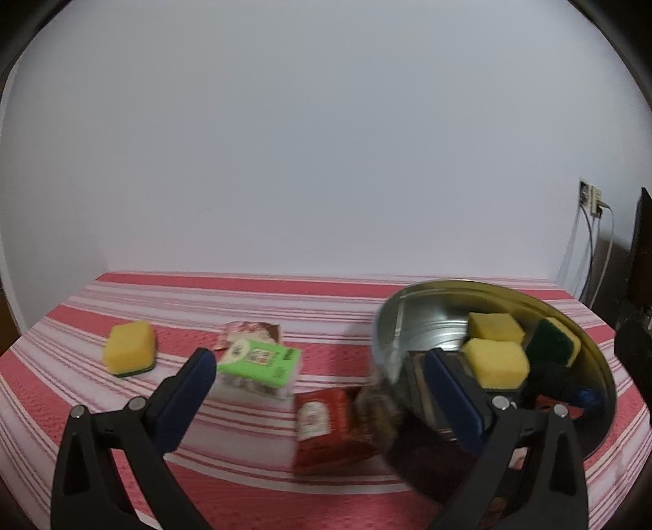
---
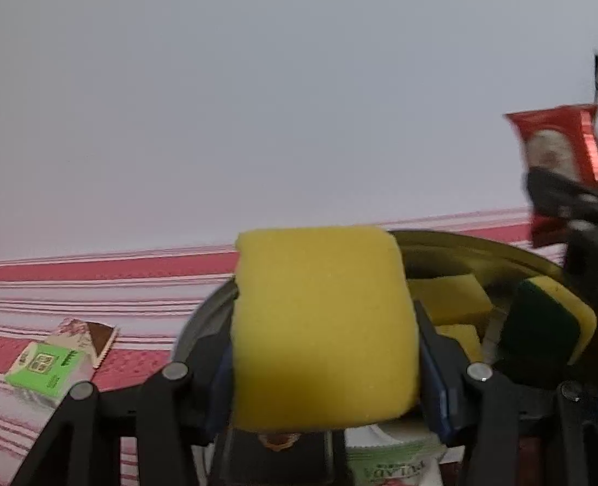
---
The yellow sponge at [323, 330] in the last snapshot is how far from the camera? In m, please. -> About 0.092 meters.
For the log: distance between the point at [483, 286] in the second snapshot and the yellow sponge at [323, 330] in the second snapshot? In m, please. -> Somewhere around 0.215 meters.
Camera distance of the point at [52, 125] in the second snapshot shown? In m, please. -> Approximately 0.344 meters.
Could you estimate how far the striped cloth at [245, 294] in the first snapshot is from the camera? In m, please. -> Approximately 0.400 meters.
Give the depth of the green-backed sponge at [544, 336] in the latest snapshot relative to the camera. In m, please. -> About 0.175 meters from the camera.
